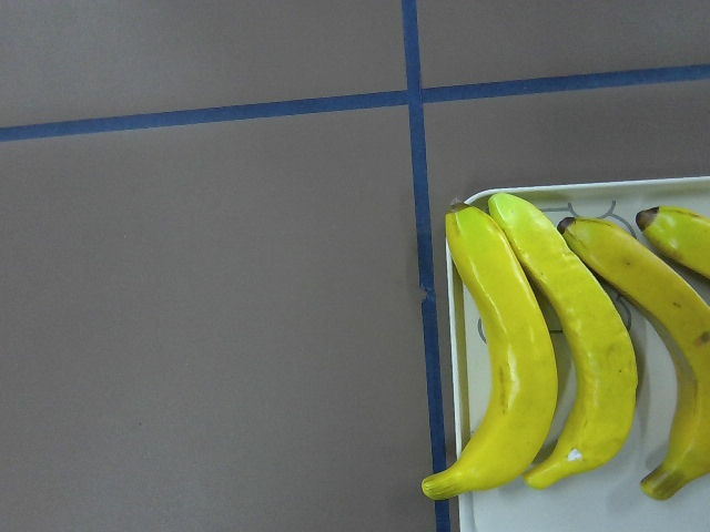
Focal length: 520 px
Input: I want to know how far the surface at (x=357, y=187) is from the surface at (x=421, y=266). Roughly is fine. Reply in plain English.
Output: The estimated distance from the surface at (x=421, y=266) to the surface at (x=357, y=187) is 7 centimetres.
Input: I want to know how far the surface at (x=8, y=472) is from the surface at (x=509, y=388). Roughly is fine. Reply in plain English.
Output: The estimated distance from the surface at (x=509, y=388) to the surface at (x=8, y=472) is 37 centimetres.
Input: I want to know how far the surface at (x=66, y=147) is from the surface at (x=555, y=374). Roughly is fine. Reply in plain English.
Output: The estimated distance from the surface at (x=555, y=374) to the surface at (x=66, y=147) is 37 centimetres.
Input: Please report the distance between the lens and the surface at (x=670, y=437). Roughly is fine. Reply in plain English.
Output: The surface at (x=670, y=437) lies at roughly 34 centimetres from the camera.
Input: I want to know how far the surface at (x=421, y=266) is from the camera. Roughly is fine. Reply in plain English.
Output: The surface at (x=421, y=266) lies at roughly 36 centimetres from the camera.
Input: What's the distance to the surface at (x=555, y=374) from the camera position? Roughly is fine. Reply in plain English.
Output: The distance between the lens and the surface at (x=555, y=374) is 33 centimetres.
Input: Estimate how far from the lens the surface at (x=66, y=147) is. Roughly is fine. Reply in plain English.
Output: In this image, the depth of the surface at (x=66, y=147) is roughly 37 centimetres.
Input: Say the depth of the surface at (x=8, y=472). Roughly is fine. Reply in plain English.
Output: The z-distance from the camera to the surface at (x=8, y=472) is 39 centimetres.
